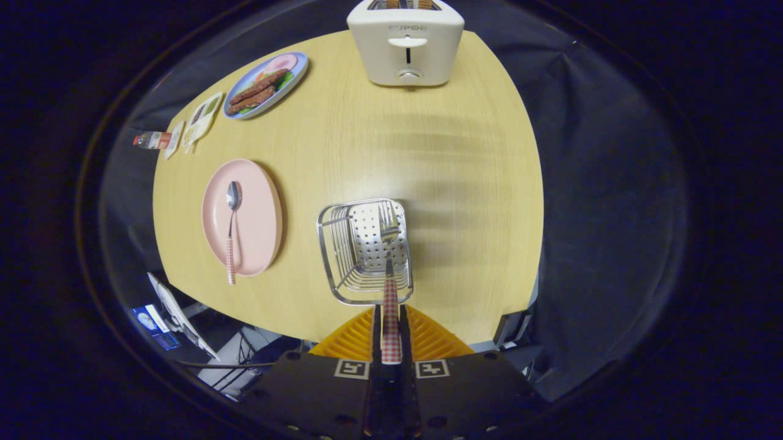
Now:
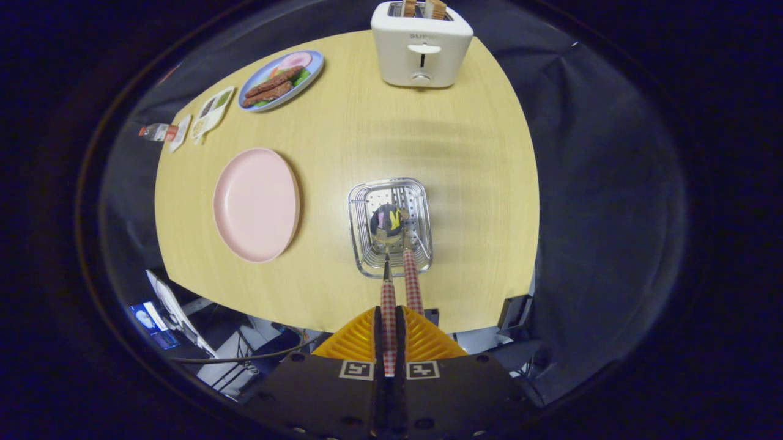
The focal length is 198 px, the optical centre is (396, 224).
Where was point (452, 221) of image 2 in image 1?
[446, 230]
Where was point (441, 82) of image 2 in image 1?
[433, 80]
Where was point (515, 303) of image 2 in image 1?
[512, 319]
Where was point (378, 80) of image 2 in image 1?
[365, 81]
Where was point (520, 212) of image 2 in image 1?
[521, 222]
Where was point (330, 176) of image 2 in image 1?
[313, 186]
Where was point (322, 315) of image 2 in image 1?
[311, 326]
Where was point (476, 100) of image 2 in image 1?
[473, 98]
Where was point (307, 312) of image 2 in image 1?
[297, 323]
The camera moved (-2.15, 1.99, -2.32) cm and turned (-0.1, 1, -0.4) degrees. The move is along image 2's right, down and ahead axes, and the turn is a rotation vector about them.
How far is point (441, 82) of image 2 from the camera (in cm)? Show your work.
Same point in image 1: (433, 80)
Lens distortion: too large to triangulate
Depth ≈ 22.5 cm
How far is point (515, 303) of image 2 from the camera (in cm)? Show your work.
Same point in image 1: (512, 319)
Lens distortion: too large to triangulate
Depth ≈ 27.4 cm
